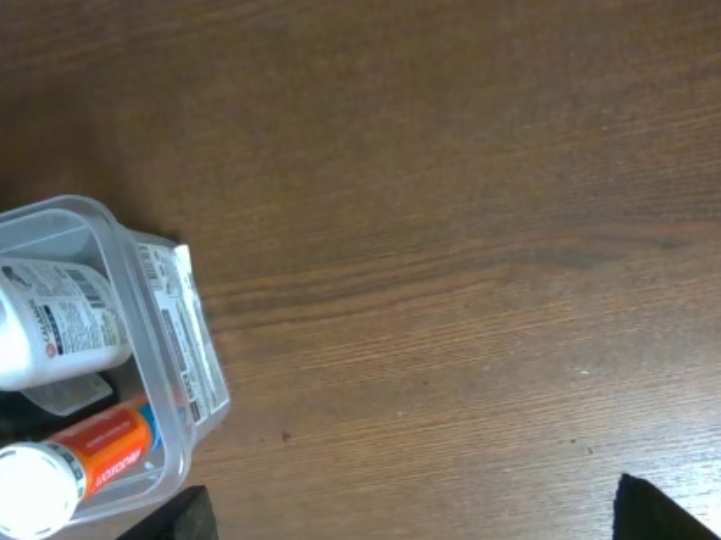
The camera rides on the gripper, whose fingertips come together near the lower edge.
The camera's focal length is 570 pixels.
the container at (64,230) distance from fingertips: 8.3 in
